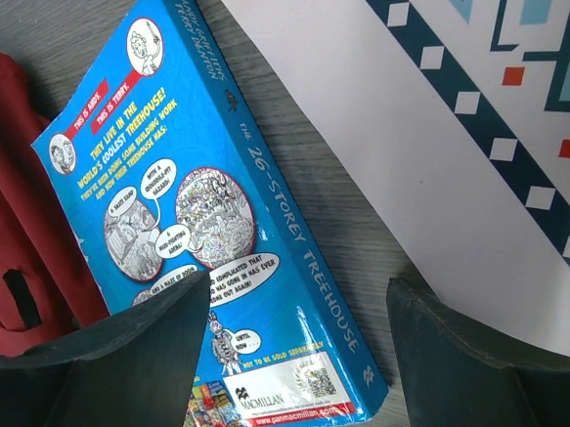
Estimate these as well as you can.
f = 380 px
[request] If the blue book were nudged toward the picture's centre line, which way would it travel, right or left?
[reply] right
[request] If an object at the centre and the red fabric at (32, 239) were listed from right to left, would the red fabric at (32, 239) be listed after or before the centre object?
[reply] after
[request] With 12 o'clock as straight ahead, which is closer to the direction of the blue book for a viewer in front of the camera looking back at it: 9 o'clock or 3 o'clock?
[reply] 3 o'clock
